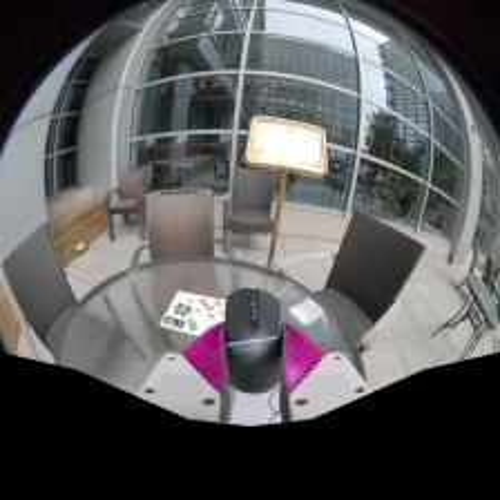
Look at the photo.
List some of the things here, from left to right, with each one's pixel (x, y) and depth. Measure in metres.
wicker patio chair: [135, 184]; 2.456 m
wicker patio chair: [179, 222]; 1.319 m
wicker patio chair: [248, 208]; 2.506 m
gold sign stand: [275, 143]; 0.915 m
wicker patio chair: [373, 264]; 0.959 m

